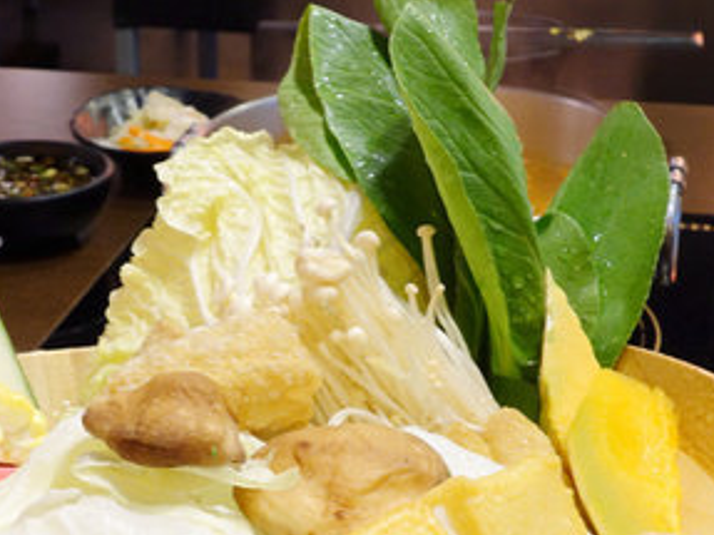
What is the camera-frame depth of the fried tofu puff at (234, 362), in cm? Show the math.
Edges: (119, 366), (315, 415)
Real span parallel to the image plane ≈ 5.2 cm
Apparent span = √((315 - 119)² + (415 - 366)²) = 202 px
Focal length ≈ 1820 px
Distance = focal length · real span / apparent span = 1820 · 5.2 / 202 = 46.9 cm
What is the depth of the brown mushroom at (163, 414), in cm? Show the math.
Edges: (83, 423), (238, 424)
Real span parallel to the image plane ≈ 3.8 cm
Apparent span = √((238 - 83)² + (424 - 423)²) = 155 px
Distance = focal length · real span / apparent span = 1820 · 3.8 / 155 = 44.6 cm
